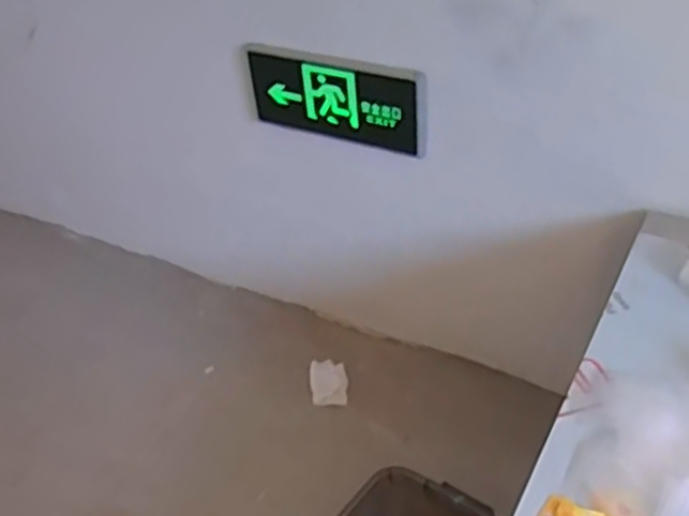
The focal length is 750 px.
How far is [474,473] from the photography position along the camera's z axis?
51.90 inches

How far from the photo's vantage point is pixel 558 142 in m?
1.264

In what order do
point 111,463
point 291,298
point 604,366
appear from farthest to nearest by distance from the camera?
point 291,298
point 111,463
point 604,366

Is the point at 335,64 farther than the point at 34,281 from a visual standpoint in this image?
No

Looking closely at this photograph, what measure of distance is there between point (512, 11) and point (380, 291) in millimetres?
700

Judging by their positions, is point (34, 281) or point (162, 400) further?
point (34, 281)

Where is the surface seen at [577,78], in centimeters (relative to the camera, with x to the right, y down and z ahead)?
(36.4, -28.1, 116.5)

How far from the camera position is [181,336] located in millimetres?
1652

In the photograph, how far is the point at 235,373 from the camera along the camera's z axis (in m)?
1.556

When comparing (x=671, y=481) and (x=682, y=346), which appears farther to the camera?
(x=682, y=346)

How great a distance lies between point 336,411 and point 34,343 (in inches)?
27.43

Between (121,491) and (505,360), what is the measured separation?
770 millimetres

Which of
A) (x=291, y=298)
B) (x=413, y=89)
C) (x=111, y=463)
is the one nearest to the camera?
(x=413, y=89)

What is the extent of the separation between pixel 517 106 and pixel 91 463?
1010 millimetres

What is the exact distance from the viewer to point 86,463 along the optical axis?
1414mm

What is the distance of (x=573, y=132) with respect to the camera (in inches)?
48.79

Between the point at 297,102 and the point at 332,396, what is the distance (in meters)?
0.572

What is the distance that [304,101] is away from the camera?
133.9 centimetres

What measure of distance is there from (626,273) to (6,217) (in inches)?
62.66

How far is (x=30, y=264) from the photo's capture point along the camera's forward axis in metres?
1.824

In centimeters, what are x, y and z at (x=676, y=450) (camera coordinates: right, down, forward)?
(34.4, 19.9, 77.0)

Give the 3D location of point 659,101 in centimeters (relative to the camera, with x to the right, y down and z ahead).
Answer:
(48.5, -24.2, 114.5)

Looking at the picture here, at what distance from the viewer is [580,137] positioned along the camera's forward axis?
1.236 m
